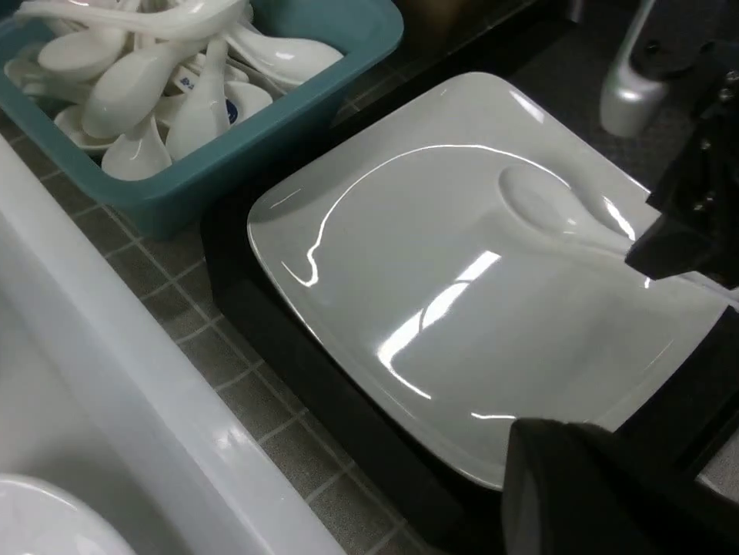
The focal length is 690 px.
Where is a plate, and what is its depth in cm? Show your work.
Location: (488, 326)
Edges: (369, 128), (614, 428)
Span in the image = √((614 - 369)² + (428 - 128)²) = 387 px
True span ≈ 24.6 cm
Depth = focal length · true span / span in the image = 690 · 24.6 / 387 = 43.9 cm
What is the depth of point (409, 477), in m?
0.357
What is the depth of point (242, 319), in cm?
40.2
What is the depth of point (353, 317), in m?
0.423
